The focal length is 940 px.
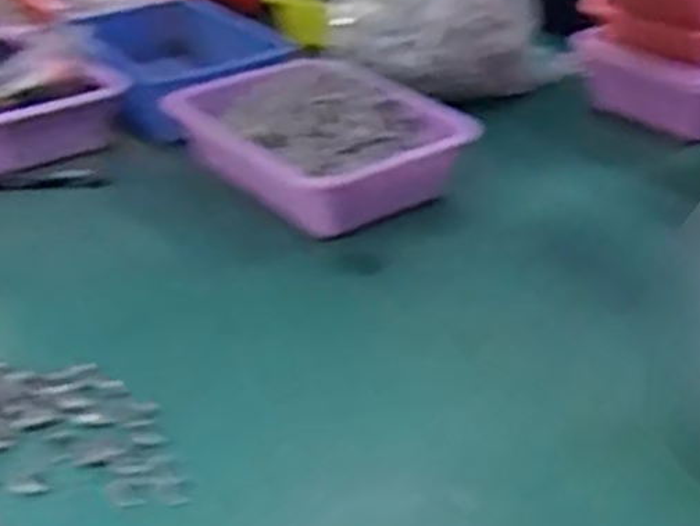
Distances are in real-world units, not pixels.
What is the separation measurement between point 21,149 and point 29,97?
6.5cm

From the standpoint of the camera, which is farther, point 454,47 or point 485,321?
point 454,47

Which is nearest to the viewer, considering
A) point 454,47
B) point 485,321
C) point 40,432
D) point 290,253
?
point 40,432

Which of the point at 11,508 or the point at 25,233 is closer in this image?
the point at 11,508

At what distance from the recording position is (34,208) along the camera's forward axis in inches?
40.13

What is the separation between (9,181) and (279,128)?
315 mm

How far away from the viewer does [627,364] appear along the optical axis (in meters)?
0.766

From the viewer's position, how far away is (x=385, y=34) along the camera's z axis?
1.276 metres

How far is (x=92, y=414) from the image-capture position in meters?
0.723

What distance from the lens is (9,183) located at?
43.20 inches

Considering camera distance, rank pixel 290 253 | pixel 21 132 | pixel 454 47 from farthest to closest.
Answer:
pixel 454 47 → pixel 21 132 → pixel 290 253

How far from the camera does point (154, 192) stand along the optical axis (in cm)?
104.8

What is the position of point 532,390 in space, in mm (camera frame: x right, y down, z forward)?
(146, 102, 731)

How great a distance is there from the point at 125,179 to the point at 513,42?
537 mm

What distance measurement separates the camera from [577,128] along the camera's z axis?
116.0 cm

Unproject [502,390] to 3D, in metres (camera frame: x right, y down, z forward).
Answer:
(0.121, 0.102, 0.730)

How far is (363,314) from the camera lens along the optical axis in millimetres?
836

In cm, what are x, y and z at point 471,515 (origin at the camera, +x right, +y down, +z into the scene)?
(8.1, 16.8, 60.4)

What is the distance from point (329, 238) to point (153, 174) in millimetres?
256

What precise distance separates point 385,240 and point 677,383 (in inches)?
13.42

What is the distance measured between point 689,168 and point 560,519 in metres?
0.623

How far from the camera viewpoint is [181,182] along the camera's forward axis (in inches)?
41.62

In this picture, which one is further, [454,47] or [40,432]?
[454,47]
